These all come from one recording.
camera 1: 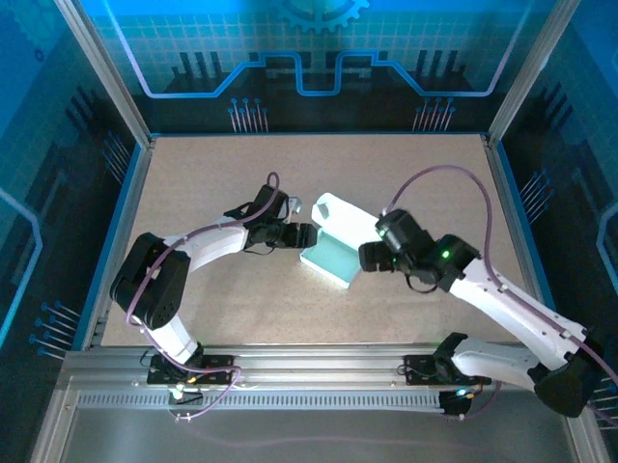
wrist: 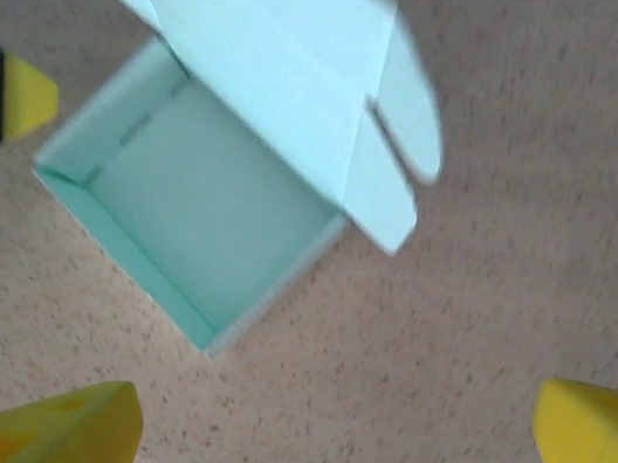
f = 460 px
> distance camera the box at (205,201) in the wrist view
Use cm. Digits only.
28.7
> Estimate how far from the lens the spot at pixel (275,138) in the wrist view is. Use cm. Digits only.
24.4
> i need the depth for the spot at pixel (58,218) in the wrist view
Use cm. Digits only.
29.9
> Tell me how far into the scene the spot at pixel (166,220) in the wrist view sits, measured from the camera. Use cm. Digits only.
28.8
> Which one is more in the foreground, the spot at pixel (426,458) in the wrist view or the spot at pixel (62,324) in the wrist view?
spot at pixel (426,458) in the wrist view
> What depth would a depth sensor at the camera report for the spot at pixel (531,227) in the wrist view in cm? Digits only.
26.0
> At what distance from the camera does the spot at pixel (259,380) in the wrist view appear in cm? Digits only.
26.6
